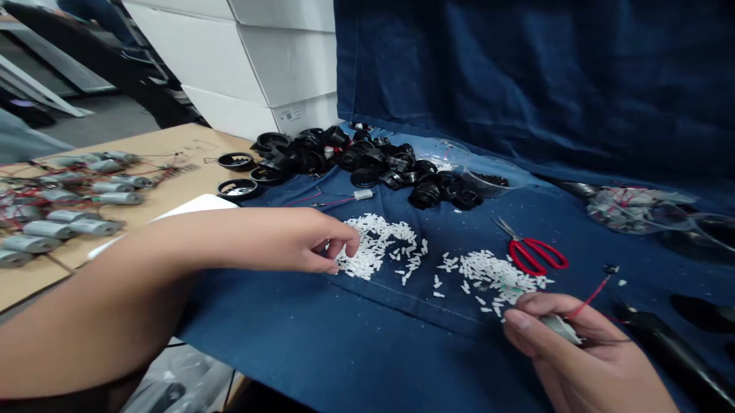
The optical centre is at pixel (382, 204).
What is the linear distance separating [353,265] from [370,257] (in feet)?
0.092

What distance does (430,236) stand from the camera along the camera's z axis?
0.308 m

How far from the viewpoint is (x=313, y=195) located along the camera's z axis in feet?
1.122

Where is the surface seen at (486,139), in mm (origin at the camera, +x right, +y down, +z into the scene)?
(242, -202, 420)

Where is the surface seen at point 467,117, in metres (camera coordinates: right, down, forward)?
(0.181, -0.248, 0.386)

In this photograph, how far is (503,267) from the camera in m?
0.283

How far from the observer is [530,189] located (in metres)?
0.444

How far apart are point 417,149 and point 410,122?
113 millimetres

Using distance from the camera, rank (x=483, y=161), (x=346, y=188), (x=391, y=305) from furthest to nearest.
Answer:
(x=483, y=161) > (x=346, y=188) > (x=391, y=305)

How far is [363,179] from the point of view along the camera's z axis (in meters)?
0.368

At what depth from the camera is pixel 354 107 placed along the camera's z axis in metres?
0.440

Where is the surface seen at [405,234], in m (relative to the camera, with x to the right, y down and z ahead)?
(0.038, 0.067, 0.304)

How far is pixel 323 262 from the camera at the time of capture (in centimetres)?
19.2

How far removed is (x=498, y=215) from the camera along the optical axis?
371 mm

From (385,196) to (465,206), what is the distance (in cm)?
16.8

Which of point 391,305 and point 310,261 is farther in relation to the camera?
point 391,305

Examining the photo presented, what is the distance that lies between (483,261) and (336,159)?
1.268 ft

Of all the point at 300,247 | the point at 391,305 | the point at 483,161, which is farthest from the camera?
the point at 483,161

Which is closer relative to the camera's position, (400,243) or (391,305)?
(391,305)

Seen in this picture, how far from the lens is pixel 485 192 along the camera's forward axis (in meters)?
0.392

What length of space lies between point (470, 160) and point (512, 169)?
0.116m

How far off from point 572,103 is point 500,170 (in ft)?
0.649

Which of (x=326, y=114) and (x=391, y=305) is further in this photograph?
(x=326, y=114)
